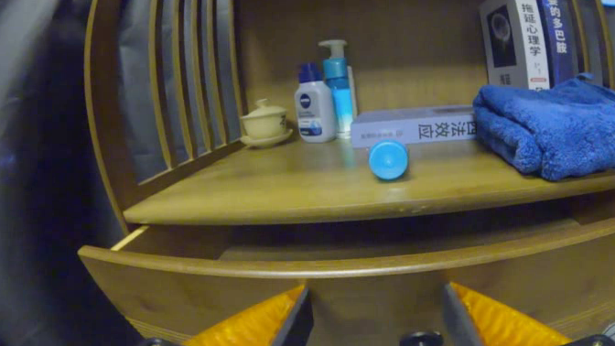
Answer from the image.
Depth order question: does the surface at <462, 135> come after the surface at <156, 235> going away from the camera? Write 1 for yes and 0 for no. -> 1
Depth order question: does the surface at <378, 269> come after the surface at <248, 167> going away from the camera? Write 1 for yes and 0 for no. -> 0
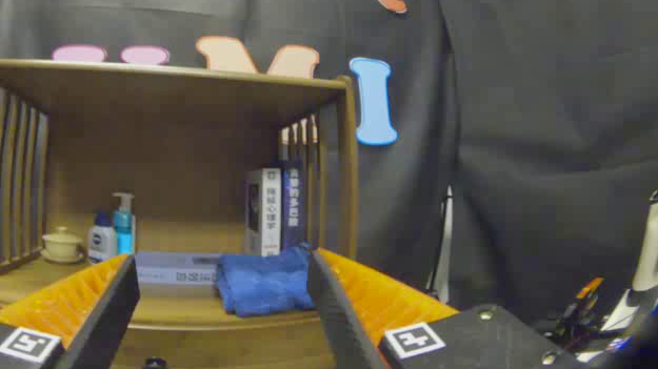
Depth order question: does the surface at <232, 305> come after the surface at <461, 0> going away from the camera? Write 1 for yes and 0 for no. -> 0
Depth order question: does the surface at <180, 155> come after the surface at <473, 246> going away from the camera? Write 1 for yes and 0 for no. -> 0
